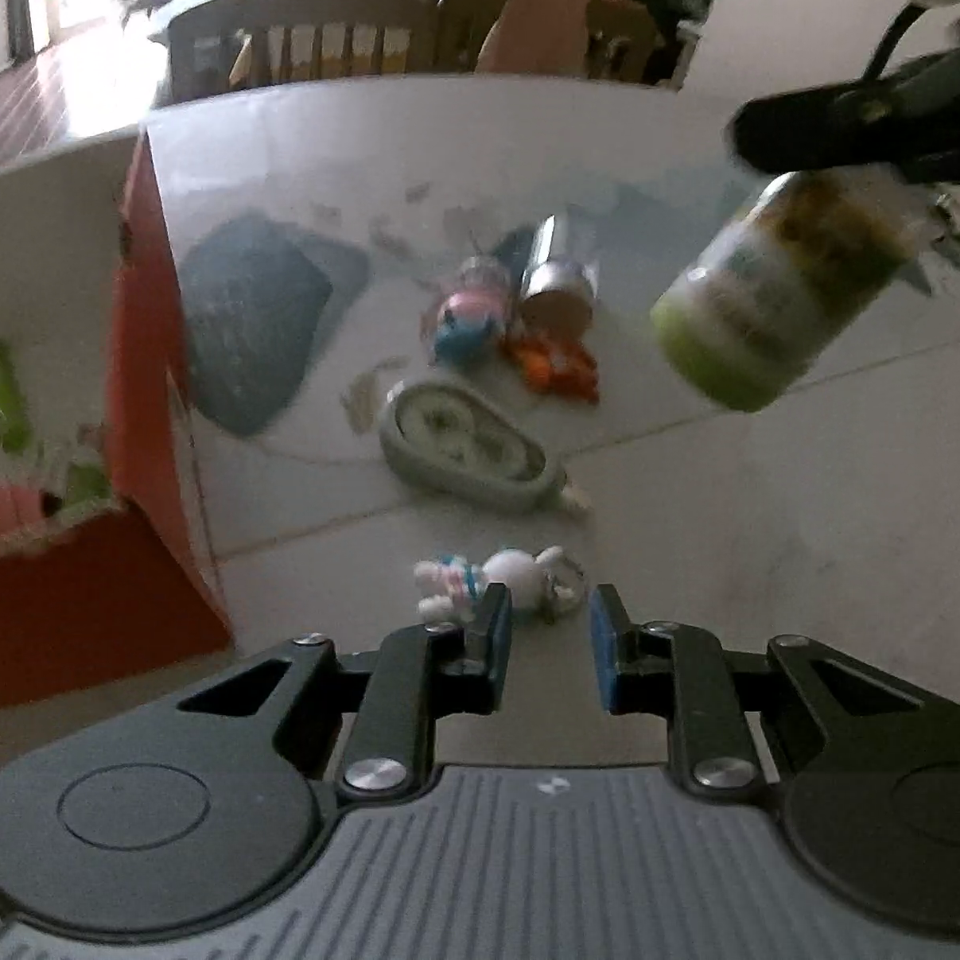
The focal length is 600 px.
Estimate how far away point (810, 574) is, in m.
0.269
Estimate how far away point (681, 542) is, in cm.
26.3
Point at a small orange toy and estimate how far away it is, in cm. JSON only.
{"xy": [558, 364], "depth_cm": 29.1}
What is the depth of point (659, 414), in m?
0.306
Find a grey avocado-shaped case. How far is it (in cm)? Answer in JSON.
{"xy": [471, 440], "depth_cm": 25.4}
